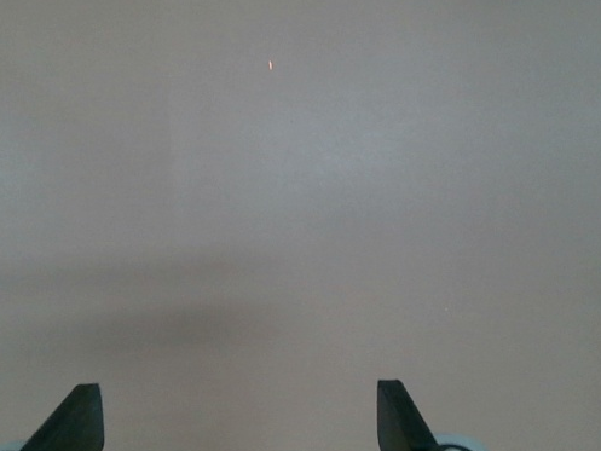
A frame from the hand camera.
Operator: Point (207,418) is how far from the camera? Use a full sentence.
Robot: Point (207,418) lies at roughly 649 millimeters from the camera.
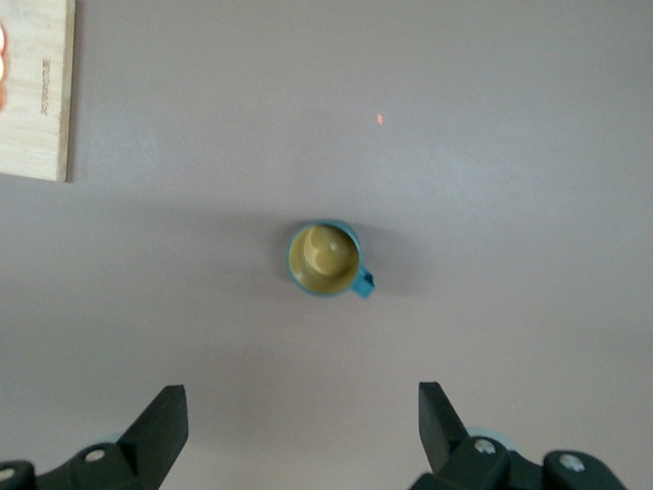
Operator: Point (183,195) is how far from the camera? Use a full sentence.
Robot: Point (183,195) lies at roughly 527 millimeters from the camera.
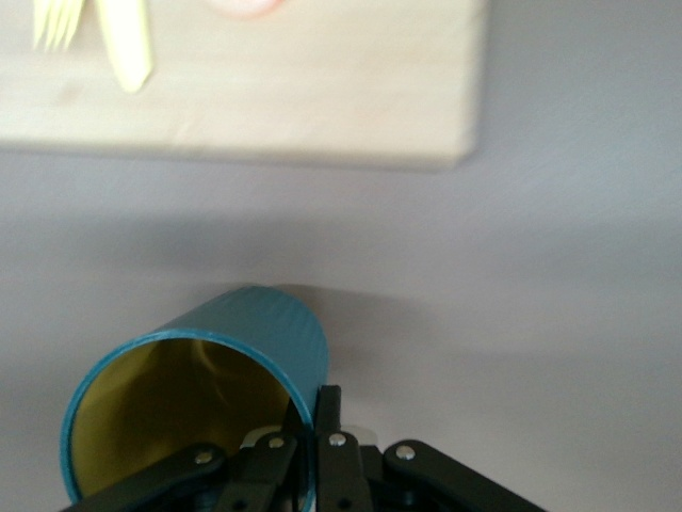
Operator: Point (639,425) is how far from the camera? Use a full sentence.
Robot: Point (639,425) lies at roughly 224 millimeters from the camera.
